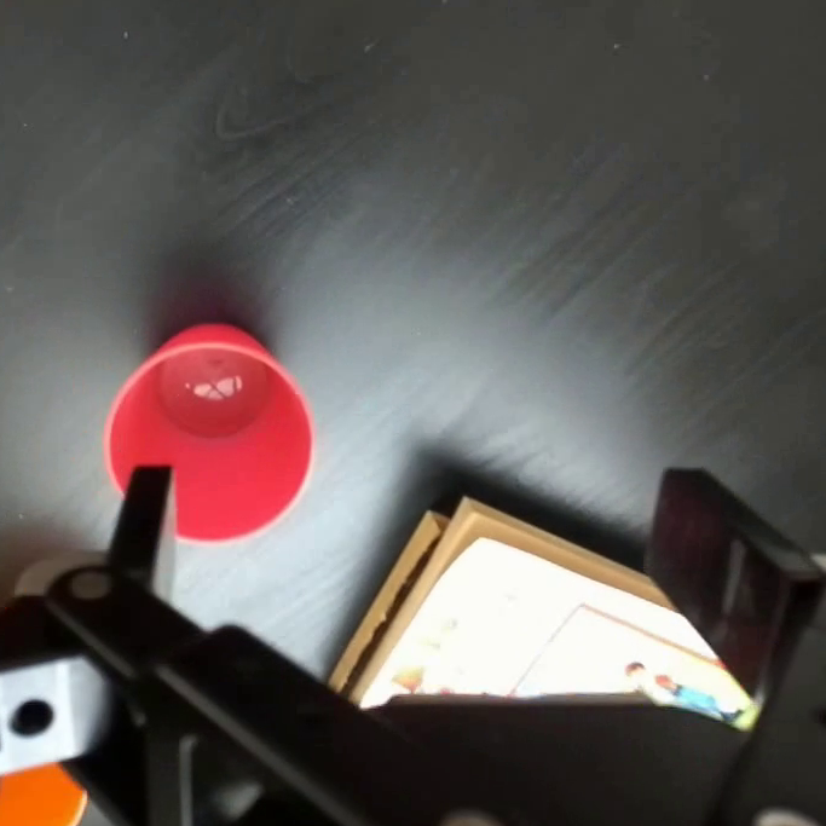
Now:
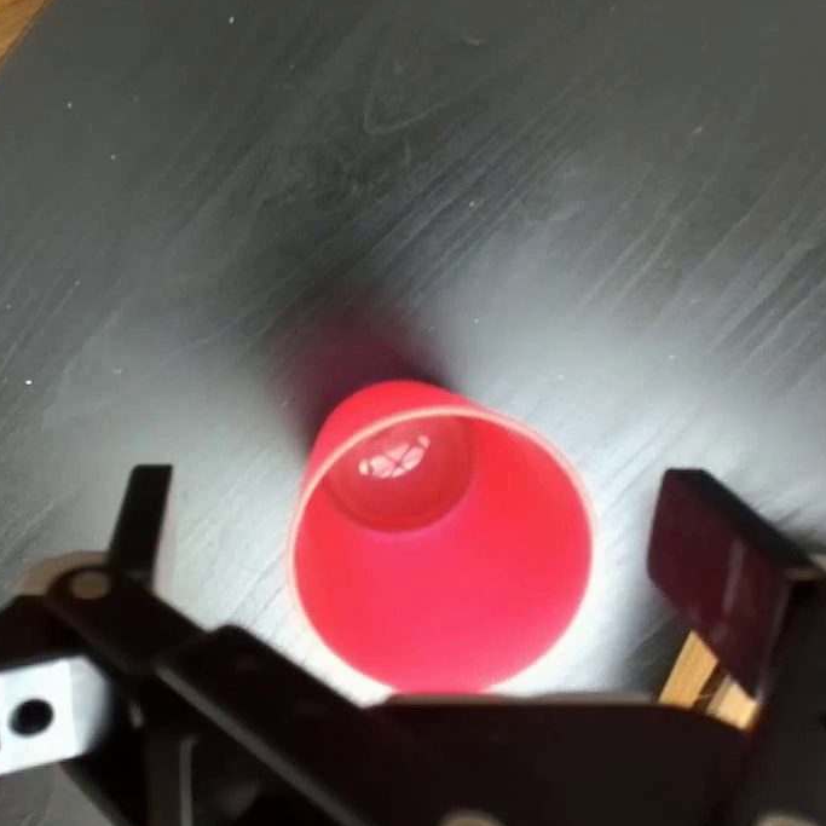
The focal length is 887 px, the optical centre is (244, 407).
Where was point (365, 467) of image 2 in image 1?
[188, 385]
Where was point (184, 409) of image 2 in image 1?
[58, 324]
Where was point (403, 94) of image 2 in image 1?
[247, 111]
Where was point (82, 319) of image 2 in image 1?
out of view
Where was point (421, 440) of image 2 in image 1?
[235, 371]
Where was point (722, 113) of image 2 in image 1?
[473, 161]
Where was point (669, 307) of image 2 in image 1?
[422, 296]
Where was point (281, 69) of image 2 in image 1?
[158, 78]
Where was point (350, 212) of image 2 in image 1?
[199, 193]
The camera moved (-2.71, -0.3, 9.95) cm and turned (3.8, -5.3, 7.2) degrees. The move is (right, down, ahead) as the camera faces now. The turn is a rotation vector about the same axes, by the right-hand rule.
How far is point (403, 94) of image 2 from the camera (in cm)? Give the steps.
Match in image 1: (247, 111)
Lens distortion: small
With the camera's turn undone = (247, 111) rotated by (-3.8, 5.3, -7.2) degrees = (295, 171)
Shift in x = 295 − 403 = -108 px
Pixels from centre = 295 − 244 = 51 px
Depth = (focal length × move right − pixels from centre × move ahead) ÷ shift = (887 × (-2.71) − 51 × 9.95) ÷ (-108) = (-2403.77 − 507.45) ÷ (-108) = -2911.22 ÷ (-108) = 27.0 cm
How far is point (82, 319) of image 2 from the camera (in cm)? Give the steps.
Match in image 1: out of view, so can't triangulate
Depth by eye ≈ 29.2 cm
